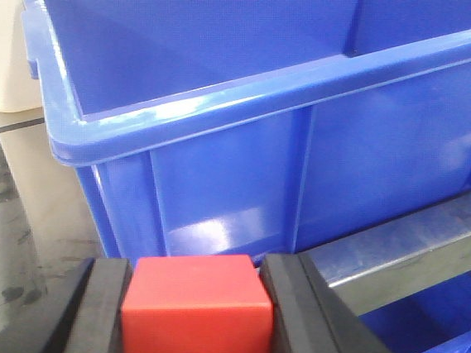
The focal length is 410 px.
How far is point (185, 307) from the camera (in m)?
0.088
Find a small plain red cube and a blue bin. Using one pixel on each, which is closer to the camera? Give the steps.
Small plain red cube: at (198, 312), depth: about 8.8 cm
Blue bin: at (257, 127), depth: about 24.3 cm
Compare the depths: 8.8 < 24.3
Closer to the camera: small plain red cube
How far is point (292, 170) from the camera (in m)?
0.277
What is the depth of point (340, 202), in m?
0.317
